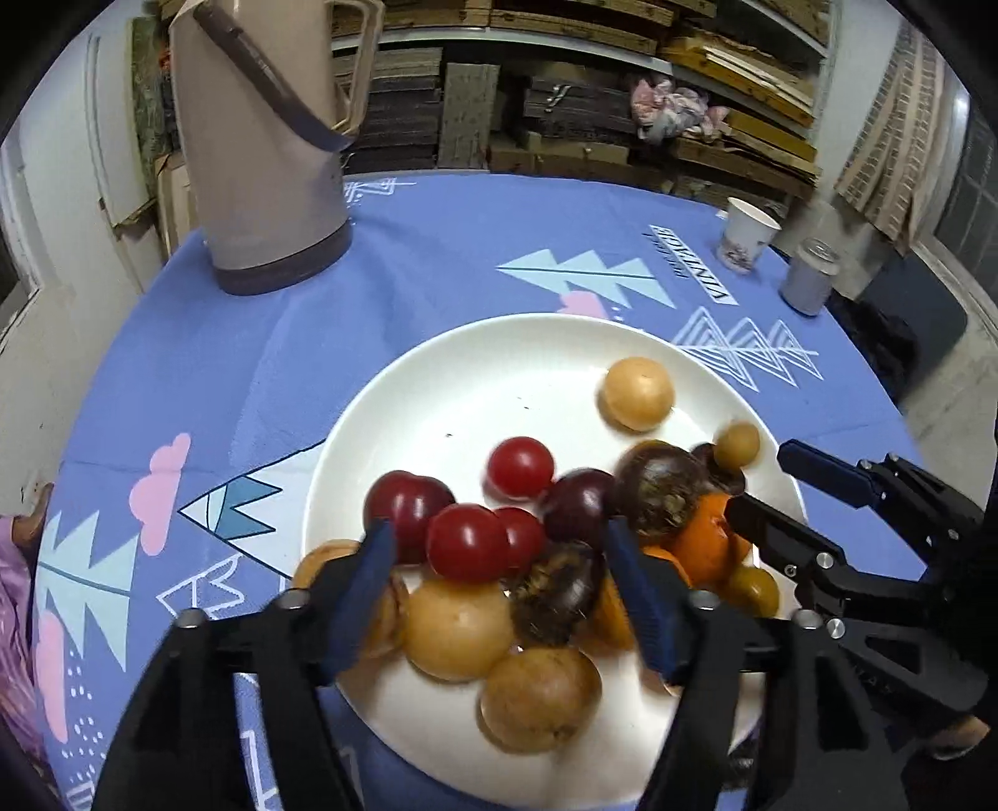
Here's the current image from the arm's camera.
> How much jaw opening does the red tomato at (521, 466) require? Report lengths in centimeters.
The red tomato at (521, 466): about 3.1 centimeters.
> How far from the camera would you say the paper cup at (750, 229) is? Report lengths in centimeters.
34.4 centimeters from the camera.
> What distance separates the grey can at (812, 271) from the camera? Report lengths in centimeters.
Around 31.5 centimeters.
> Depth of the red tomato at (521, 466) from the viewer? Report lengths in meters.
Depth: 0.170 meters.
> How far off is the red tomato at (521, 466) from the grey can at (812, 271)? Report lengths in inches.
The distance is about 17.1 inches.
